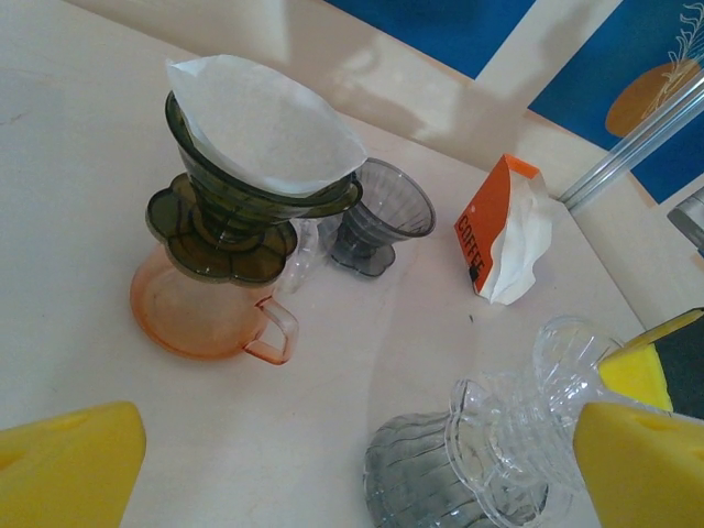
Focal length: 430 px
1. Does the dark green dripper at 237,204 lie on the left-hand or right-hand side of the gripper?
left
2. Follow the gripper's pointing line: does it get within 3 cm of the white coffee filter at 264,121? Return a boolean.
false
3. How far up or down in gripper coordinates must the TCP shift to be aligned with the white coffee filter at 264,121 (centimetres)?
4.0 cm up
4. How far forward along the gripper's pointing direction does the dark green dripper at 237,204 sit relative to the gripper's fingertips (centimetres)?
14.2 cm
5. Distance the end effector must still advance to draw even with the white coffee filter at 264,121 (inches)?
6.8 in
